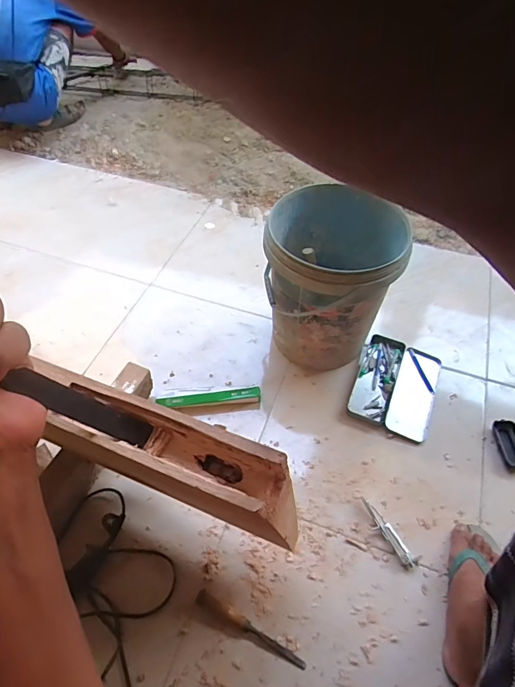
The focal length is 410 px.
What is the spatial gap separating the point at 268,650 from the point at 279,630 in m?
0.036

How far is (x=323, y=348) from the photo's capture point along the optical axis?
3.281 feet

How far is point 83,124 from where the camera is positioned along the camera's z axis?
1.850 meters

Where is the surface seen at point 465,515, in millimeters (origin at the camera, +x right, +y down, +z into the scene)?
(442, 366, 868)

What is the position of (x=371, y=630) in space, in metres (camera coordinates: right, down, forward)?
(0.208, 0.525, 0.746)

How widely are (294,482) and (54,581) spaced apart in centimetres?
73.3

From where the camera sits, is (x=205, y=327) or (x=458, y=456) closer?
(x=458, y=456)

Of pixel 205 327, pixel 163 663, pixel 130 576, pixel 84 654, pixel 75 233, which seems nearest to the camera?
pixel 84 654

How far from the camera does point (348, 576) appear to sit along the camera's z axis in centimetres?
80.0

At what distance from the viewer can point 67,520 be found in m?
0.790

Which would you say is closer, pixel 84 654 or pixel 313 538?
pixel 84 654

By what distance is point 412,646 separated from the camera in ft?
2.403

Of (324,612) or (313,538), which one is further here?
(313,538)

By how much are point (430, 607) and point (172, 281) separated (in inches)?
41.38

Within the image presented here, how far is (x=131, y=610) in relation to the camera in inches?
29.79

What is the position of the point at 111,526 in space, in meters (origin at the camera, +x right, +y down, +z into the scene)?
(-0.283, 0.356, 0.792)

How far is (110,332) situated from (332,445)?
678mm

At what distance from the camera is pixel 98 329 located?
1158mm

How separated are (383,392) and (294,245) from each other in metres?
0.438

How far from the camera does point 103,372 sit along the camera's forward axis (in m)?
1.080

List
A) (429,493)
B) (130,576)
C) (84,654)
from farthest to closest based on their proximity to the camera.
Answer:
(429,493) > (130,576) > (84,654)

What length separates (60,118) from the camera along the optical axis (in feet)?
6.032

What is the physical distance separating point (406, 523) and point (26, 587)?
812 mm
